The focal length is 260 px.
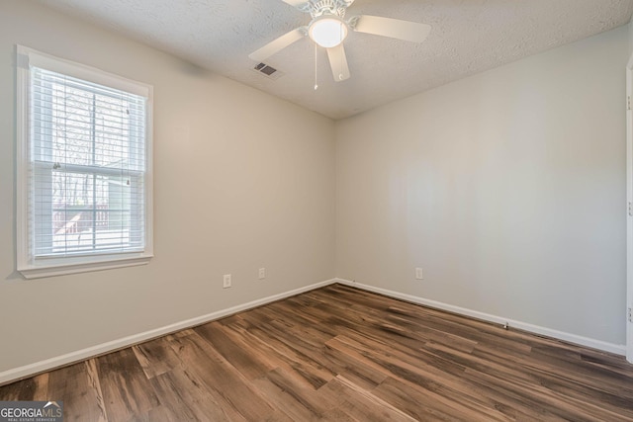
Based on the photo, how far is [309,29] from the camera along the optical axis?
148 cm

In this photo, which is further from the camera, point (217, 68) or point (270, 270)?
point (270, 270)

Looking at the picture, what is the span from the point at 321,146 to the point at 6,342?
11.3ft

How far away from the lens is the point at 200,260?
8.27 feet

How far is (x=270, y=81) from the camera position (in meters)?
2.78

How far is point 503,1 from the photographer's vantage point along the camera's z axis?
1.71 m

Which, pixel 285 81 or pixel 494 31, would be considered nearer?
pixel 494 31

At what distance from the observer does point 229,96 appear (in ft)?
8.94

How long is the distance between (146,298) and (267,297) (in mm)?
1256

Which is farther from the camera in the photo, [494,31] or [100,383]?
[494,31]

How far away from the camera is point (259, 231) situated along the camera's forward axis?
3.02m

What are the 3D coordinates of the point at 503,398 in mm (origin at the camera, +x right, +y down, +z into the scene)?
(1106, 1109, 1506)

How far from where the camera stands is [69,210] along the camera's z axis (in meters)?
1.84

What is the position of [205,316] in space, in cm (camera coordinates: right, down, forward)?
(-110, 105, 253)

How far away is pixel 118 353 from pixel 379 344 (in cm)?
206

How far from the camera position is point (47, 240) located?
176 centimetres

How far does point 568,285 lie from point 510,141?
4.42ft

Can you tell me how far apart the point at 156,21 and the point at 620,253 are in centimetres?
391

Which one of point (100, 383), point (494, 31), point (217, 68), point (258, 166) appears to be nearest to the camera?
point (100, 383)

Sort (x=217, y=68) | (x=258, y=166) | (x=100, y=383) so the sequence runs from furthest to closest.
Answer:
(x=258, y=166)
(x=217, y=68)
(x=100, y=383)

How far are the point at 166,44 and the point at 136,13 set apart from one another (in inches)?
14.0

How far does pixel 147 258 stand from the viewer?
7.18 feet

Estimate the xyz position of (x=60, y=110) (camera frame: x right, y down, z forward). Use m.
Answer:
(-1.81, -0.71, 1.80)
